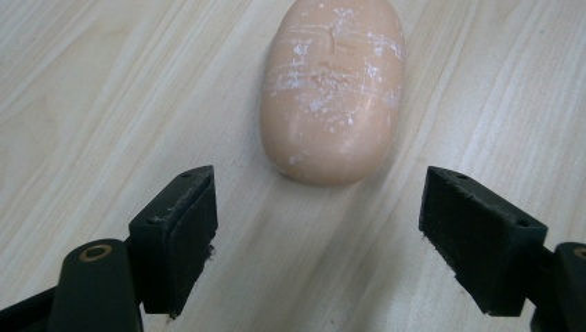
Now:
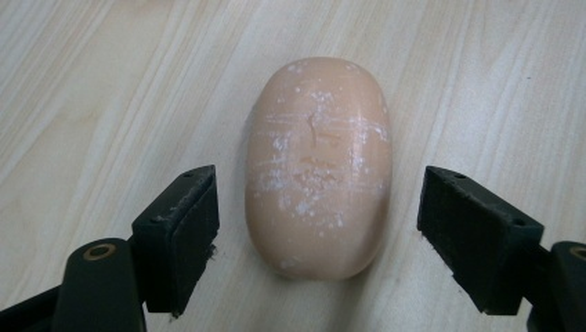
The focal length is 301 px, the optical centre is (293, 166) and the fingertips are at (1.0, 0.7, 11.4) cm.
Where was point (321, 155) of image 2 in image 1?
[338, 61]
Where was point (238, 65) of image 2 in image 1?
out of view
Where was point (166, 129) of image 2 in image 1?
[191, 47]
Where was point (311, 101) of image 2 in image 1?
[333, 15]
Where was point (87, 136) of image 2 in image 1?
[116, 47]
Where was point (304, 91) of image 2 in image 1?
[327, 7]
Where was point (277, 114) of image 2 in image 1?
[300, 25]
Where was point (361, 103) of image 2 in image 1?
[380, 21]
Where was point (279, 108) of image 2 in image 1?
[303, 20]
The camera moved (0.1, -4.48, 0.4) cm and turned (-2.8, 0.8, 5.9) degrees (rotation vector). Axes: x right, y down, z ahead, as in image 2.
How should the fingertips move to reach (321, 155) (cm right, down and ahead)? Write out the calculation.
Match in image 1: (338, 61)
Lens distortion: small
With the camera's turn undone = (338, 61) rotated by (2.8, -0.8, -5.9) degrees = (323, 40)
Disparity in y = 40 - 155 = -115 px
Pixels from centre = 40 - 166 = -126 px
Depth = (focal length · move down - pixels from centre · move ahead) / disparity = (301 · (-4.48) - (-126) · 0.4) / (-115) = (-1348.48 - (-50.4)) / (-115) = -1298.08 / (-115) = 11.3 cm
Right of the camera = (x - centre x) · depth / focal length = (321 - 293) · 11.3 / 301 = 1.1 cm
Down from the camera = (y - centre y) · depth / focal length = (155 - 166) · 11.3 / 301 = -0.4 cm
From the fingertips = (right, down, depth) - fingertips = (1.1, -0.4, 11.3) - (1.0, 0.7, 11.4) = (0.1, -1.1, -0.1) cm
Between the fingers? maybe
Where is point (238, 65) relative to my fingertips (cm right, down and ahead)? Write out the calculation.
Match in image 1: out of view, so can't triangulate
Depth ≈ 15.1 cm
Right of the camera = (x - centre x) · depth / focal length = (238 - 293) · 15.1 / 301 = -2.8 cm
Down from the camera = (y - centre y) · depth / focal length = (65 - 166) · 15.1 / 301 = -5.1 cm
From the fingertips = (right, down, depth) - fingertips = (-2.8, -5.1, 15.1) - (1.0, 0.7, 11.4) = (-3.8, -5.8, 3.7) cm
Between the fingers? no
